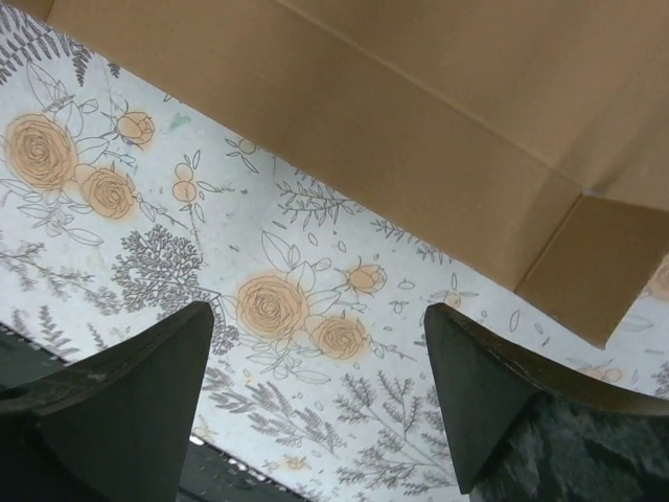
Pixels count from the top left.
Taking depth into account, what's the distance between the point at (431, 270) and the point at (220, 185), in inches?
Approximately 4.6 inches.
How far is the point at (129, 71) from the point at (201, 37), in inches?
I get 1.5 inches.
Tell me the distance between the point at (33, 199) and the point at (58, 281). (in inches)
They're about 1.9 inches apart.
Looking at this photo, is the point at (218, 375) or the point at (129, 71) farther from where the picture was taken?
That's the point at (218, 375).
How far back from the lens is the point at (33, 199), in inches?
9.5 inches from the camera.
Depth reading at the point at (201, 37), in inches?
Its depth is about 8.0 inches.
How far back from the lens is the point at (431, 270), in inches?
The depth is 9.3 inches.
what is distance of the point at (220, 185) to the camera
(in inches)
I'd estimate 9.1 inches.
